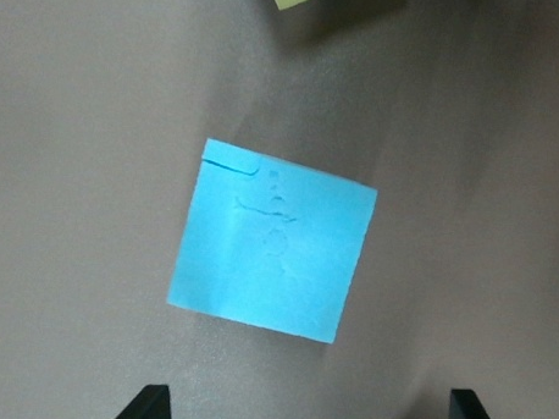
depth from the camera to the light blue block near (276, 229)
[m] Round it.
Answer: ~0.17 metres
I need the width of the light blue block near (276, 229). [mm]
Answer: ~60 millimetres
